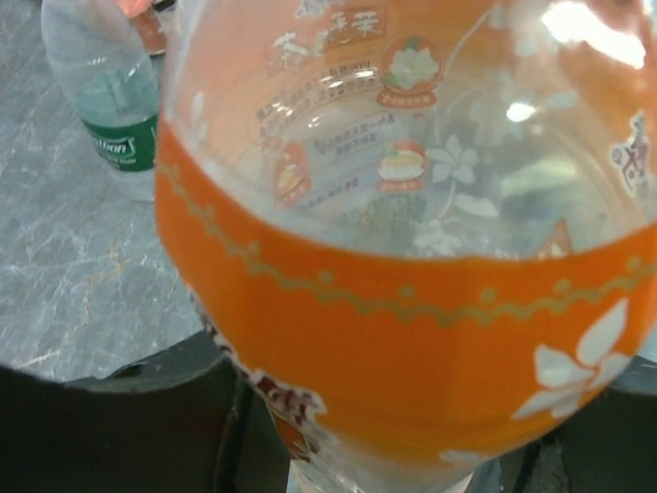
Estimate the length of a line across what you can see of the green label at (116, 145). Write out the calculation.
Real size ≈ 4.5 cm
Endpoints: (96, 147), (154, 142)
Size in pixels = √((154 - 96)² + (147 - 142)²) = 58 px
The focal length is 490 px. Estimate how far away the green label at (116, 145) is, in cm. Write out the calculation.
Distance from the camera = focal length × real size / size in pixels = 490 × 4.5 / 58 = 38.0 cm
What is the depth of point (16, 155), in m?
0.462
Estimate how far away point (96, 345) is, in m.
0.383
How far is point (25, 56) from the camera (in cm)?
53.0
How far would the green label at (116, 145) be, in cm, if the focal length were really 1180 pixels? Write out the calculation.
Distance from the camera = focal length × real size / size in pixels = 1180 × 4.5 / 58 = 91.6 cm
